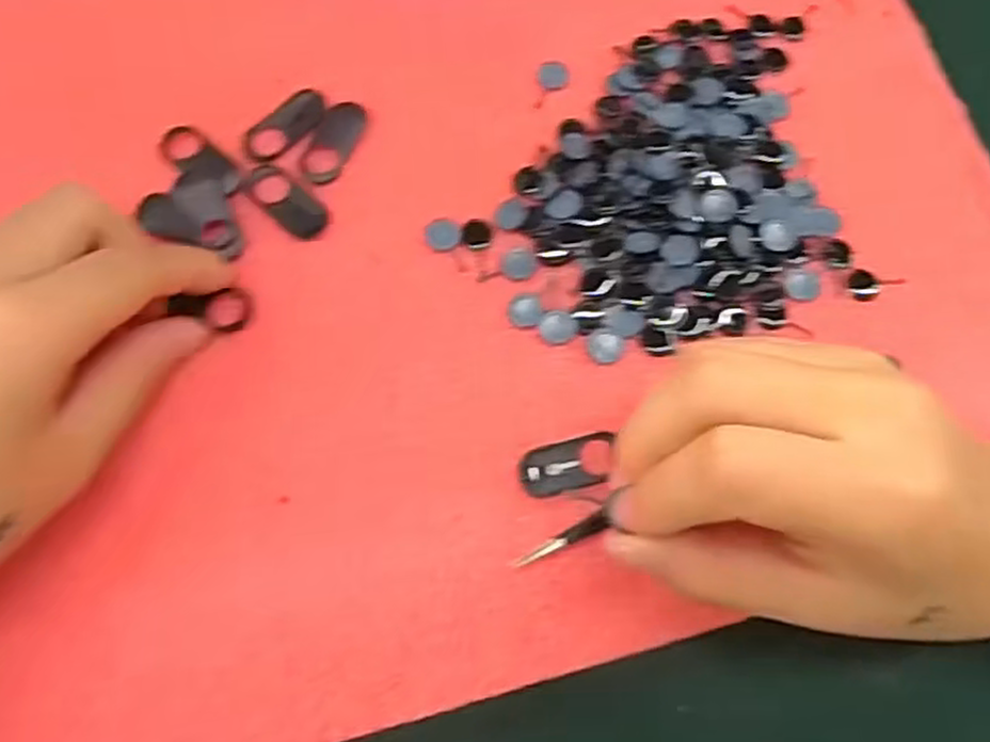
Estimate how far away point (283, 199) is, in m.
0.254
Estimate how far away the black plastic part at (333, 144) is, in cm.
26.3
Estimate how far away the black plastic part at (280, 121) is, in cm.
26.5
